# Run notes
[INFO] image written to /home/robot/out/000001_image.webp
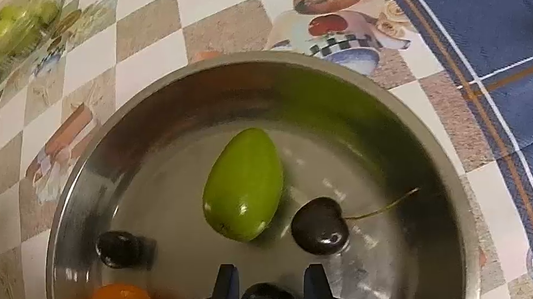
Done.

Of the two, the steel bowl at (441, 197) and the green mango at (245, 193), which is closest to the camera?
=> The steel bowl is nearer the lens.
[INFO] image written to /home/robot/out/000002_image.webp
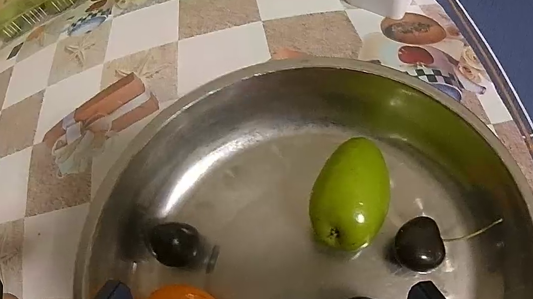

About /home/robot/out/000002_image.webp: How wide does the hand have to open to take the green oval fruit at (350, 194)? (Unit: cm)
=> About 3.6 cm.
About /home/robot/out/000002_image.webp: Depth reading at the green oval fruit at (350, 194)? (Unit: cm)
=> Looks like 14.0 cm.
